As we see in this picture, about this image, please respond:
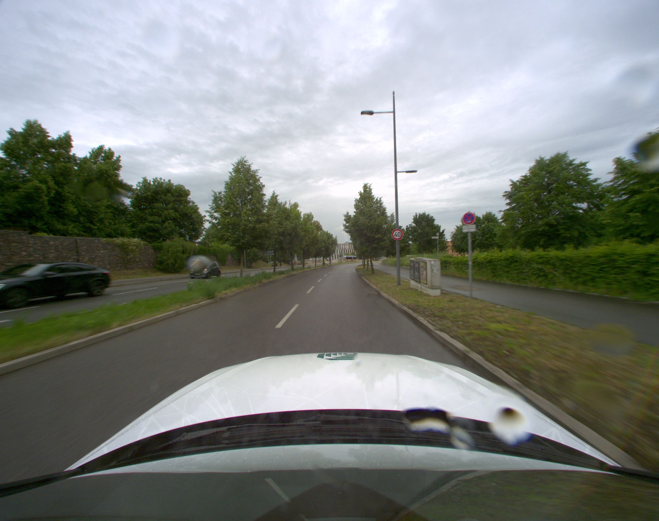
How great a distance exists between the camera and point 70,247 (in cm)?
1909

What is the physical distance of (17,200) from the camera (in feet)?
60.0

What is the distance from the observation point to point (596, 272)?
792cm

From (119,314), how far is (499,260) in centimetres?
1524

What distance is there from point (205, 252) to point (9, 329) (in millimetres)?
33627

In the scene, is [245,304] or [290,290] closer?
[245,304]

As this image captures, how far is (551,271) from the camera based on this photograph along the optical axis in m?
9.50

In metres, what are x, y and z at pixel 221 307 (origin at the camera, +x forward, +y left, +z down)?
(8.28, 3.79, 1.60)

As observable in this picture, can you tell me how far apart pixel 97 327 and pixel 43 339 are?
2.92 feet

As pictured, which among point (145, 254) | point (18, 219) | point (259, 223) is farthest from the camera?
point (145, 254)

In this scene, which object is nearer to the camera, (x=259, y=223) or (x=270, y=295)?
(x=270, y=295)

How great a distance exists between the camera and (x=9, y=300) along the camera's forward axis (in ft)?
28.4

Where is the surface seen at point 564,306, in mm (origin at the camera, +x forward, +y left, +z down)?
(6403, -5977, 1219)

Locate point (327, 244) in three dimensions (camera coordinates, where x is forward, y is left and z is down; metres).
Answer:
(49.92, 1.32, -2.95)

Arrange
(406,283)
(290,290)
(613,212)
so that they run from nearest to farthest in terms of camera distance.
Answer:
(290,290), (406,283), (613,212)

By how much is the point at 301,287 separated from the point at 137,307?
813cm

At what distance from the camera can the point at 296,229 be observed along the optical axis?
75.6 ft

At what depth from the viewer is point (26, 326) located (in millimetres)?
5011

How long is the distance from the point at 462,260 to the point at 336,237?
4235cm

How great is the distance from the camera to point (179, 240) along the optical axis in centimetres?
3116

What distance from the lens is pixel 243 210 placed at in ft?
54.9

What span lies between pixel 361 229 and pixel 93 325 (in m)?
18.2

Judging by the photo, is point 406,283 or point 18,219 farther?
point 18,219
